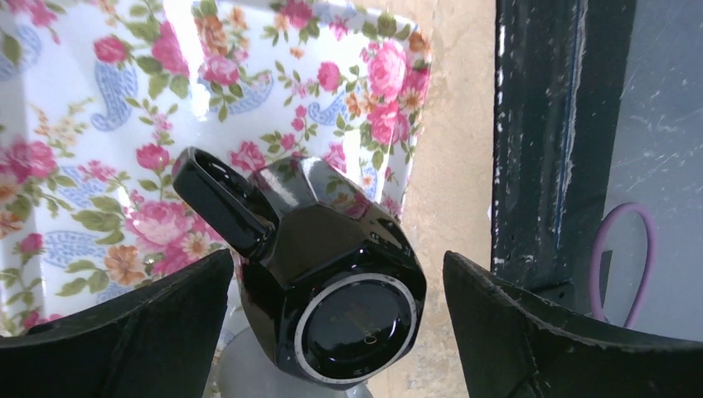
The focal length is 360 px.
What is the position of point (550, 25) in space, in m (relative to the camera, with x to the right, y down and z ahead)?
(0.131, -0.120, 0.239)

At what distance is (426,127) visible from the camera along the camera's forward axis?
9.42 inches

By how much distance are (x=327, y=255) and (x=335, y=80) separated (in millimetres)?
126

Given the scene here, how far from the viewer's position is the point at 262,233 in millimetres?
135

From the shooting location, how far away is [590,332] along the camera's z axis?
0.227 feet

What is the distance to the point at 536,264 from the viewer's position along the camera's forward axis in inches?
12.05

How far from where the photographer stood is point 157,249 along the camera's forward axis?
0.205m

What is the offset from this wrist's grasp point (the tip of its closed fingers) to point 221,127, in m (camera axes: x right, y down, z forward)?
(-0.067, -0.066, 0.048)

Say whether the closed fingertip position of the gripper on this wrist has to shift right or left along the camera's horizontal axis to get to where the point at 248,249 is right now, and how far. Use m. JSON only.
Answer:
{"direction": "left", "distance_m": 0.034}

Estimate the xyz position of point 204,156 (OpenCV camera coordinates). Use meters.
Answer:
(-0.064, -0.019, 0.150)

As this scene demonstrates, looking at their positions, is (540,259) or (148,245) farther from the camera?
(540,259)

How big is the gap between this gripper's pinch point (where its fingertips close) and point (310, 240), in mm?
26

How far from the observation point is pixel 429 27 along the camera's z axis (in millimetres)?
219

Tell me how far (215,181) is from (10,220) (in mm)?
117

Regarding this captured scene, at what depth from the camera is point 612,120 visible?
10.94 inches

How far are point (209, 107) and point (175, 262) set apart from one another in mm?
94

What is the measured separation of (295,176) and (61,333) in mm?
108

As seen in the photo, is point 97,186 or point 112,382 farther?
point 97,186

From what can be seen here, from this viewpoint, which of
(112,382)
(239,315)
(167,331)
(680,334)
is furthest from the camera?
(680,334)

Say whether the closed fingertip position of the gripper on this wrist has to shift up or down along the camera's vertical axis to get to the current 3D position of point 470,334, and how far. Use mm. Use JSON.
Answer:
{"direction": "down", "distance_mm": 18}

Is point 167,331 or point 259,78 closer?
point 167,331

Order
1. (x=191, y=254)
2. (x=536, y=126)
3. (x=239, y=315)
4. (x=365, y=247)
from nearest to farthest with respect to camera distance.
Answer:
1. (x=365, y=247)
2. (x=191, y=254)
3. (x=239, y=315)
4. (x=536, y=126)

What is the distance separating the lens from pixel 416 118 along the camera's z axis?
0.711ft

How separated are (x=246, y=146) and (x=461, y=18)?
155 millimetres

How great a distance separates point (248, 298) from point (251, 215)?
31mm

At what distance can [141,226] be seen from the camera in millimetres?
199

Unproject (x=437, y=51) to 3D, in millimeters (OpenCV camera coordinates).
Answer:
(51, -96, 226)
